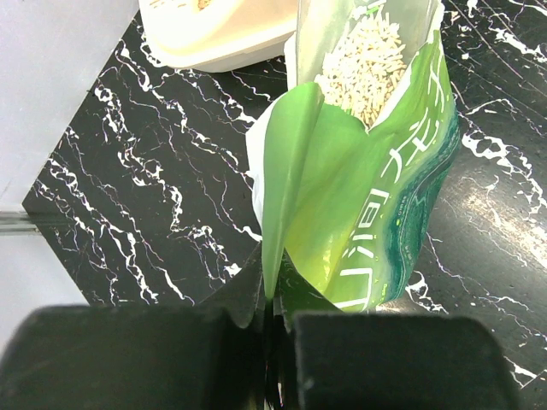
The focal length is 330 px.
Any idea how far point (238, 225) is from point (43, 104), in inches? Reply in plain English.
Somewhere around 15.0 inches.
Any idea how far point (146, 221) is from point (96, 175), in inches? Reply in plain English.
Somewhere around 5.3 inches.
Any idea how far point (29, 108) is from point (487, 181), in inches? Reply in plain English.
Somewhere around 25.2 inches.
